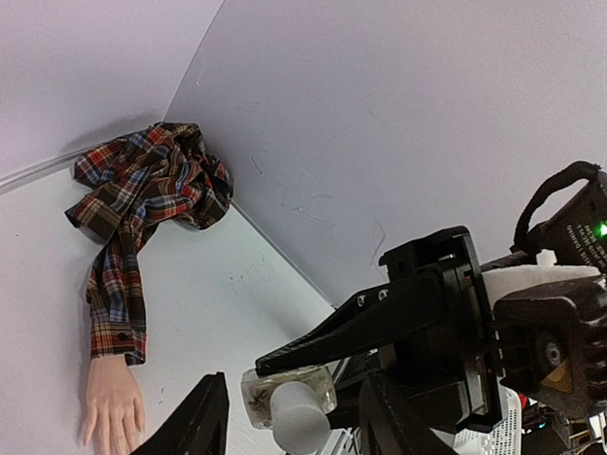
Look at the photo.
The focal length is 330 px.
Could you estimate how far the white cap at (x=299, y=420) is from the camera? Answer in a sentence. The camera sees the white cap at (x=299, y=420) at a depth of 8.2 cm.
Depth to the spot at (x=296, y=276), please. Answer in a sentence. The spot at (x=296, y=276) is at a depth of 77.7 cm.
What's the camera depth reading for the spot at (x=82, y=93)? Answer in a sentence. The spot at (x=82, y=93) lies at roughly 51.5 cm from the camera.
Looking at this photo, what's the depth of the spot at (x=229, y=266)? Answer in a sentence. Relative to the camera, the spot at (x=229, y=266) sits at a depth of 67.7 cm.
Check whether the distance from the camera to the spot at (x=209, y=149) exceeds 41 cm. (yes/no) yes
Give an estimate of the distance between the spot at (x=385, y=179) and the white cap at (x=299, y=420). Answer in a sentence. The 3D distance between the spot at (x=385, y=179) and the white cap at (x=299, y=420) comes to 59.6 cm.
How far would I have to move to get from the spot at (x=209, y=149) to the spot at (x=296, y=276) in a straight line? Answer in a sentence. Measured point to point, the spot at (x=209, y=149) and the spot at (x=296, y=276) are 38.2 cm apart.
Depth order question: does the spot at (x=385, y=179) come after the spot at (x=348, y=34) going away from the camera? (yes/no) yes
